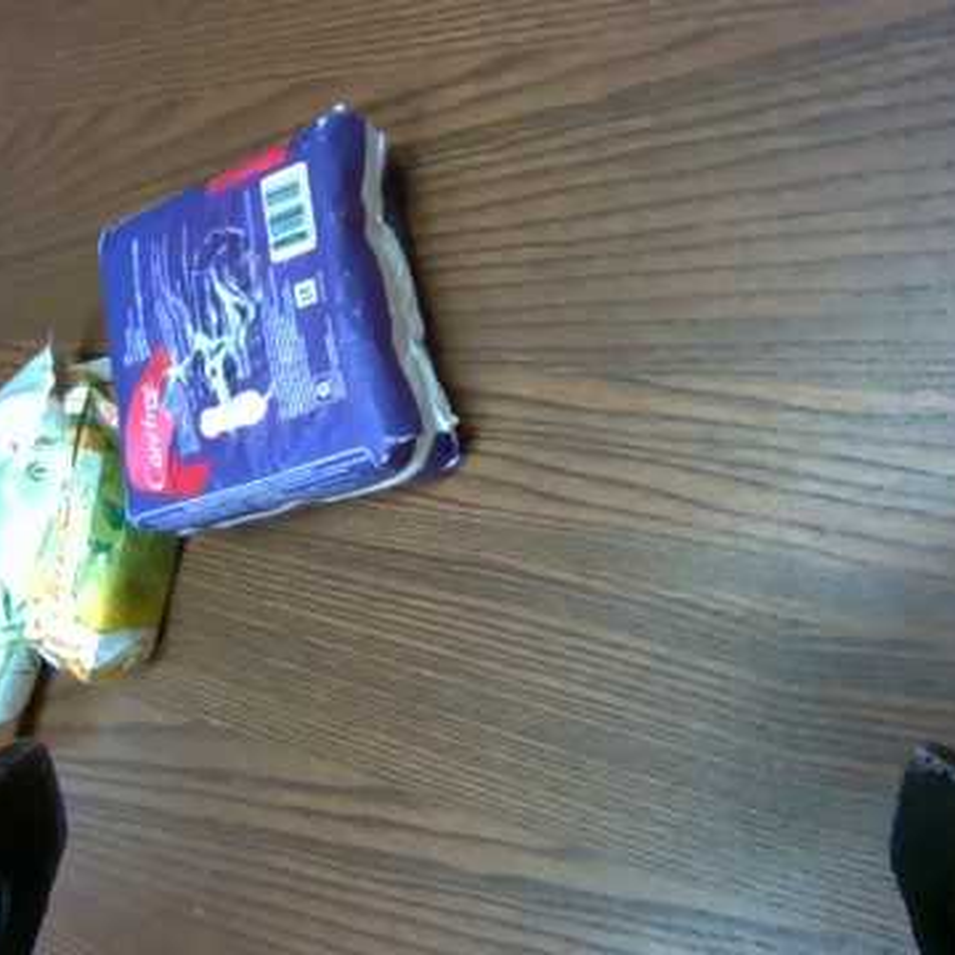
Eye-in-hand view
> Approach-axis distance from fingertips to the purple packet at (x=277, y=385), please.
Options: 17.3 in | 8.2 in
8.2 in
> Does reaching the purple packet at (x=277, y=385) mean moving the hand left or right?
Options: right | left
left
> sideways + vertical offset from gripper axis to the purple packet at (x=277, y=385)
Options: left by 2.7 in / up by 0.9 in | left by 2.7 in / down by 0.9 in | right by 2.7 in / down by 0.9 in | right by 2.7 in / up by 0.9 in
left by 2.7 in / down by 0.9 in
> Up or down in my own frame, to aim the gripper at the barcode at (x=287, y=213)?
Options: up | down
up
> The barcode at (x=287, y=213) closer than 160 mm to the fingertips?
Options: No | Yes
No
